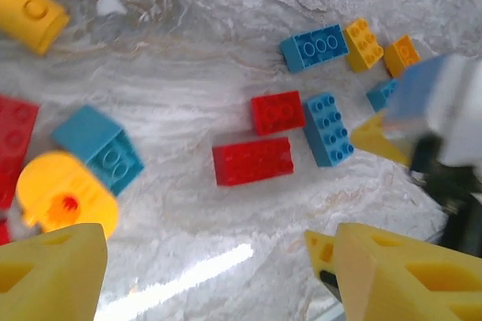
Prompt: Drawing a vertical line through the yellow brick @ [366, 52], how many of the light blue lego @ [88, 135] and the yellow brick @ [366, 52] lie strictly to its left in the picture: none or one?
Response: One.

Prompt: To get the yellow brick @ [366, 52] sharp after focusing on the light blue lego @ [88, 135], would the focus have to move farther out?
Response: Yes.

Prompt: With one ping from a sonar on the camera, would it pick up the echo off the blue brick @ [313, 48] after the one off the yellow round-topped lego @ [60, 194]?
Response: Yes.

Prompt: If the photo were rotated 90 degrees clockwise, which would be further left: the yellow round-topped lego @ [60, 194] or the yellow brick @ [366, 52]?
Response: The yellow round-topped lego.

Prompt: For the light blue lego @ [88, 135] and the blue brick @ [313, 48] to be equally far from the camera by moving only the light blue lego @ [88, 135], should the light blue lego @ [88, 135] go away from the camera or toward the camera?
Response: Away from the camera.

Prompt: Suppose you skip the yellow brick @ [366, 52] except when it is farther from the camera than the yellow round-topped lego @ [60, 194]. Do you skip the yellow brick @ [366, 52]?
Response: No.

